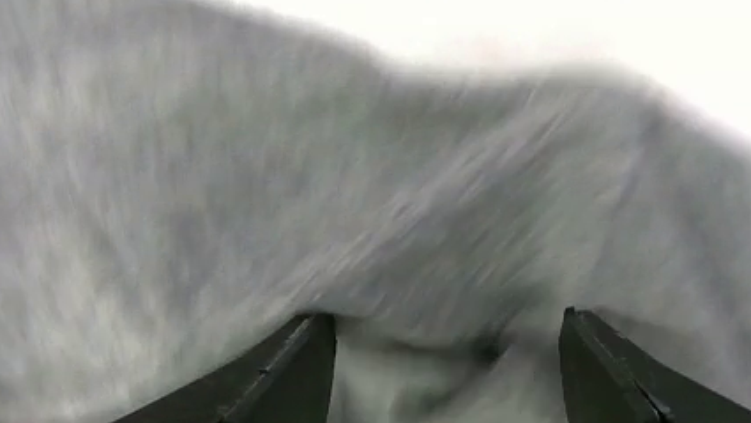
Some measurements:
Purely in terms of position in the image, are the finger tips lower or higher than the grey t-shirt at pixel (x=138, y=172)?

Lower.

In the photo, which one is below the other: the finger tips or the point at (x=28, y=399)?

The point at (x=28, y=399).

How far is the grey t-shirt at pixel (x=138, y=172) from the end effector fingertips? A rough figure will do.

Approximately 7 centimetres.

